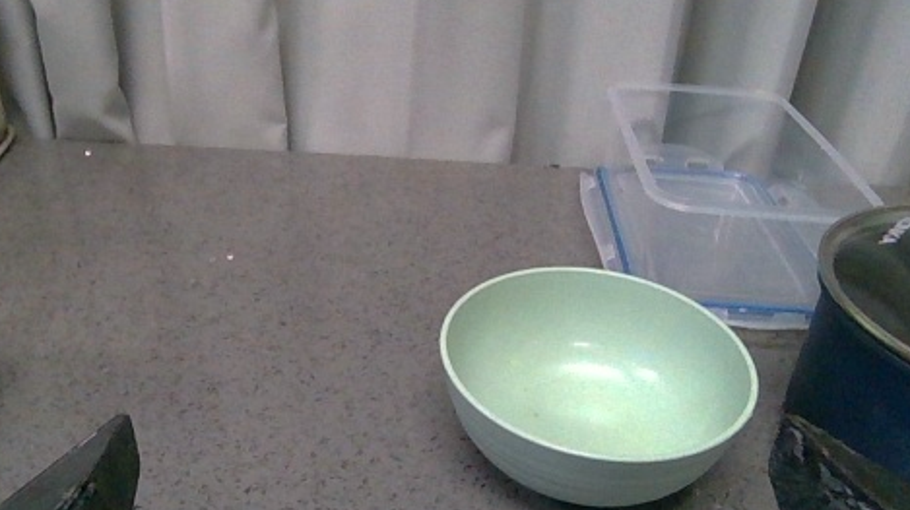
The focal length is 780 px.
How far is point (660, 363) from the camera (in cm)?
38.6
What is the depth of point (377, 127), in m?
0.66
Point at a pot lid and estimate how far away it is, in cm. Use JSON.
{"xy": [907, 270], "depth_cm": 36.1}
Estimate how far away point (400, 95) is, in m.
0.64
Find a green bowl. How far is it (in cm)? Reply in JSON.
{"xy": [604, 388], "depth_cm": 39.5}
